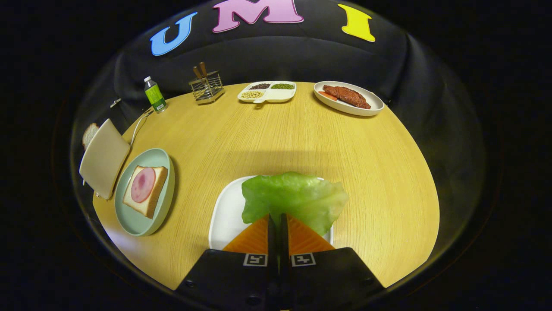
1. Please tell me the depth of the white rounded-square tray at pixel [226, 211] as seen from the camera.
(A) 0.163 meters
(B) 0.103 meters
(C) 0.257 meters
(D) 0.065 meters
A
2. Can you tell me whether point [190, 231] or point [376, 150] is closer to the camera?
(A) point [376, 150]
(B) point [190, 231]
B
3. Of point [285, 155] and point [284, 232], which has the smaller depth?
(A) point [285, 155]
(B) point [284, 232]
B
